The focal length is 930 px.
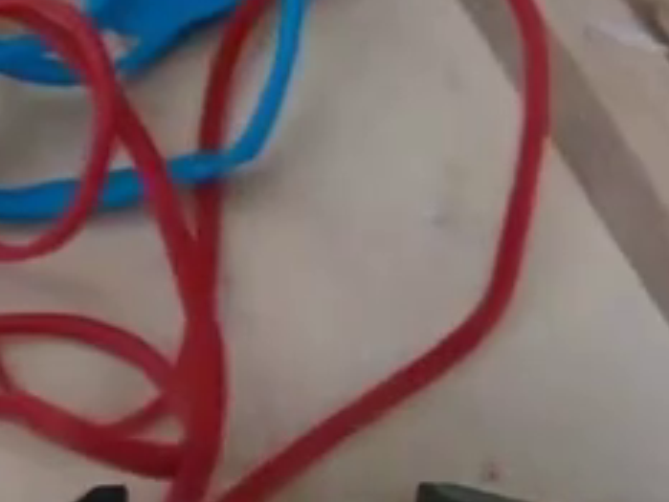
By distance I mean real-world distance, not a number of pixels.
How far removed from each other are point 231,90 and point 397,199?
0.085 feet

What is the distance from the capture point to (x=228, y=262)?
119 mm

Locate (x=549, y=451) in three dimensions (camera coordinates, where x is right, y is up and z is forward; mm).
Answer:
(24, -24, 111)

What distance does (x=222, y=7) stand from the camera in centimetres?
12.2

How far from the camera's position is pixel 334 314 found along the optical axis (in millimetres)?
116

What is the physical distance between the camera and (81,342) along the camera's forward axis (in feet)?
0.383

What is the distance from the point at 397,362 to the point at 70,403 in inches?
1.64

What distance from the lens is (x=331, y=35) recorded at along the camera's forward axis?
0.409 feet

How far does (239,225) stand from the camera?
0.392ft

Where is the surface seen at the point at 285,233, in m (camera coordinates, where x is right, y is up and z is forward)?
(-0.007, 0.002, 0.119)

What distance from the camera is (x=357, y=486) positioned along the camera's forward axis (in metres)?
0.111

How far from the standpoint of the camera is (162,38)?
0.398 ft

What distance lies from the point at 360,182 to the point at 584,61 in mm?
30

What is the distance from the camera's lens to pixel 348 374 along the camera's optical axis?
11.5cm

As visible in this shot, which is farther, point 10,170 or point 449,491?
point 10,170

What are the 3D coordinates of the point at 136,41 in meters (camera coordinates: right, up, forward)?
(-0.026, 0.027, 0.122)

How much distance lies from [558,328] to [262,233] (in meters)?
0.037

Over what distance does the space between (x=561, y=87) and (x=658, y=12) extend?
14mm

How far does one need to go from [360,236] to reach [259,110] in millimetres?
20
